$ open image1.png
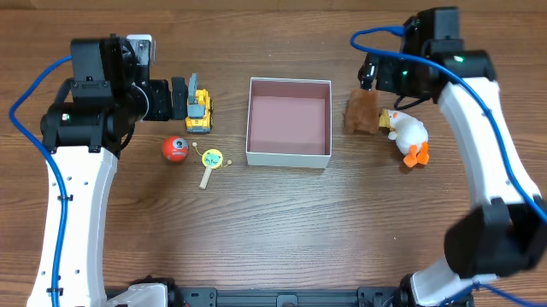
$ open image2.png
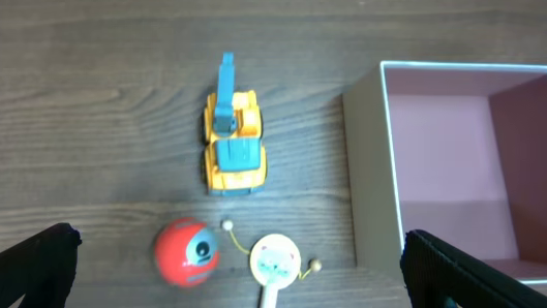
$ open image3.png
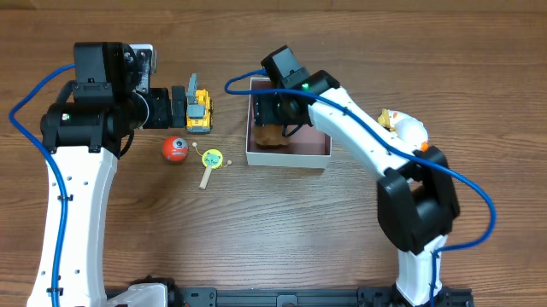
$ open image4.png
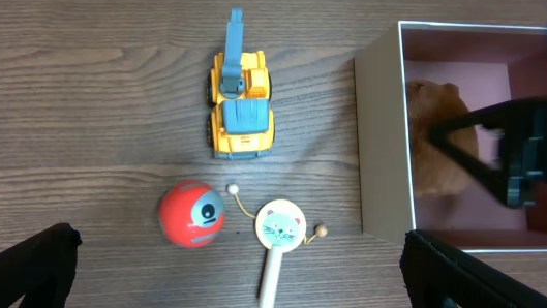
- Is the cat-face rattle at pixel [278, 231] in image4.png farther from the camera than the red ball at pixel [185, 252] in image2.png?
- Yep.
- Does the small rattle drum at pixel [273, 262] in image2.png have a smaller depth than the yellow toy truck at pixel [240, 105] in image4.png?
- Nope.
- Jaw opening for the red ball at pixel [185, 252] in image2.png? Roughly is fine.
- 5 cm.
